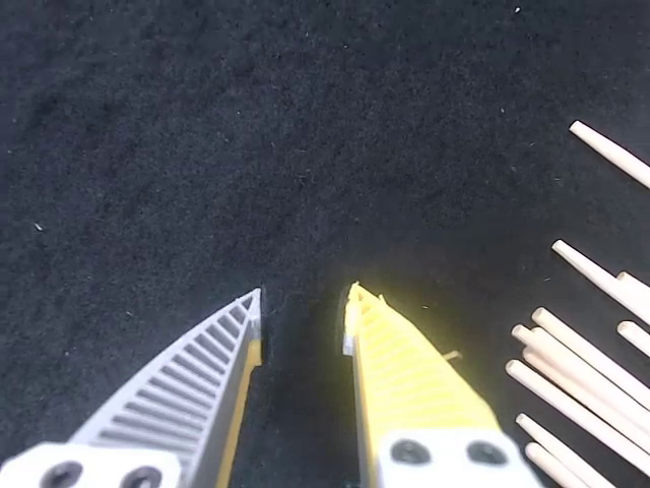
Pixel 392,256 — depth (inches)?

Pixel 392,256 lies at roughly 6.3 inches from the camera.

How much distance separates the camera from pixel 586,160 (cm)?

In this image, the depth of pixel 586,160 is roughly 17.0 centimetres.

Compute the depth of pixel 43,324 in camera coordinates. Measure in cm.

The camera sees pixel 43,324 at a depth of 14.7 centimetres.

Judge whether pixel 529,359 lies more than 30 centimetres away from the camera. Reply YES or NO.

NO.

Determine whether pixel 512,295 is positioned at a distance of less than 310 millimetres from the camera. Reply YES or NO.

YES.

